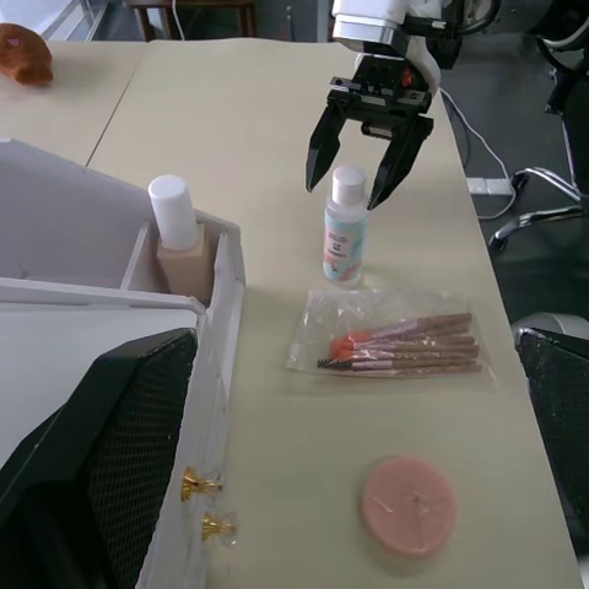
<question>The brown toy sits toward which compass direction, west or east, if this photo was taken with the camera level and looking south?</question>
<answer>east</answer>
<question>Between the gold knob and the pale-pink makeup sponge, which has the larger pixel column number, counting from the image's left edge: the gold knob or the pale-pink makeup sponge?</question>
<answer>the pale-pink makeup sponge</answer>
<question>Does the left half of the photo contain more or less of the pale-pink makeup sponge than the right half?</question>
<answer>less</answer>
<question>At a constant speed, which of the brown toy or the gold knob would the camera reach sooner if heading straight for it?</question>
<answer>the gold knob</answer>
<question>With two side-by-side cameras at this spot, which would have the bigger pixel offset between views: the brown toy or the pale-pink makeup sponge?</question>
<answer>the pale-pink makeup sponge</answer>
